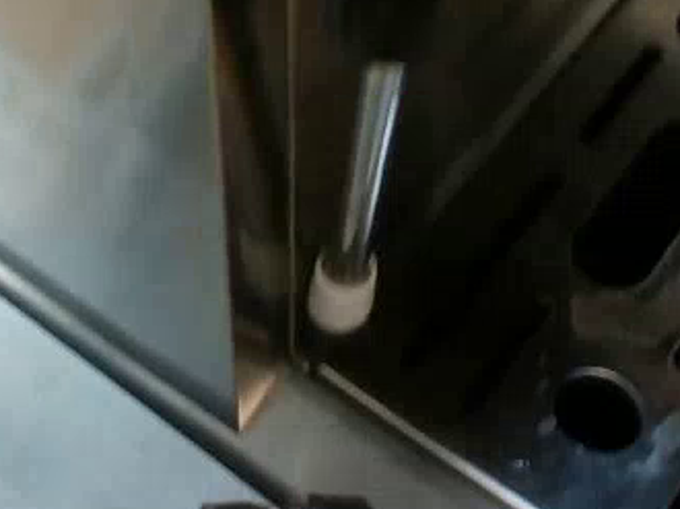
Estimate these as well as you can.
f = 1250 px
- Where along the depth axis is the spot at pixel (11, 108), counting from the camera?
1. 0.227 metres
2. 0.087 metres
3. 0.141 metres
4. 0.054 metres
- 1
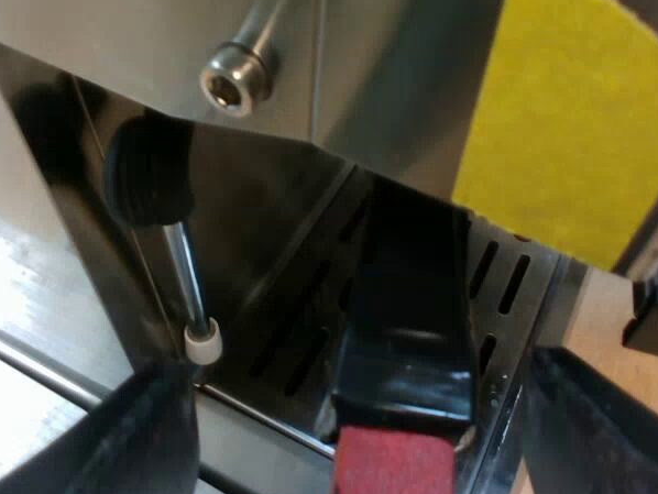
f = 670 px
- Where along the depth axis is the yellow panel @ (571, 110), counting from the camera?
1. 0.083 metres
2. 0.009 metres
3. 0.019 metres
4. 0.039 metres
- 1
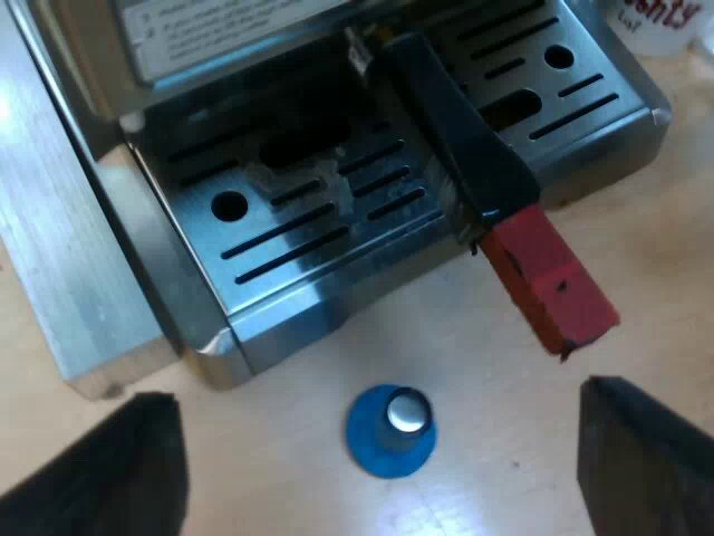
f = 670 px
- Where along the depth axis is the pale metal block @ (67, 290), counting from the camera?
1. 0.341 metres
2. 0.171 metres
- 1
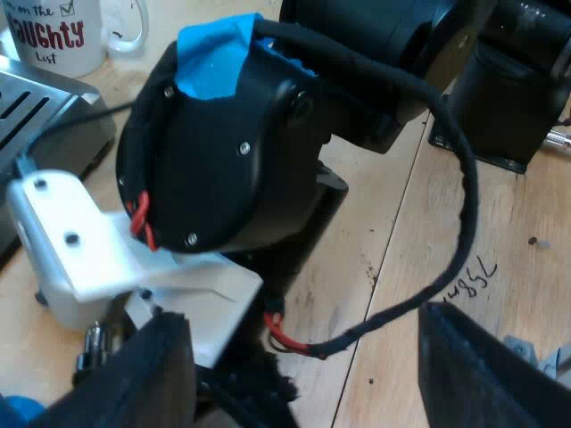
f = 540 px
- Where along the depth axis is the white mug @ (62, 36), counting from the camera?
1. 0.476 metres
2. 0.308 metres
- 1
